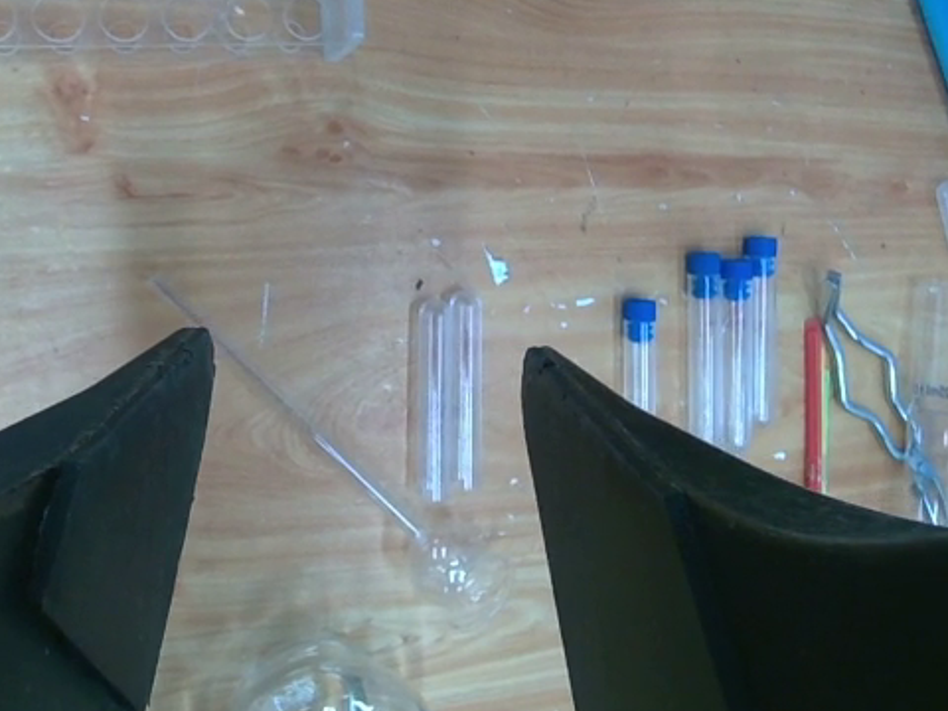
Does hugging the left side of the frame give more or less clearance from the test tube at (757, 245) than hugging the right side?
A) less
B) more
B
If the test tube slid straight toward the gripper, which way would it move across this image, left or right?
A) left
B) right
A
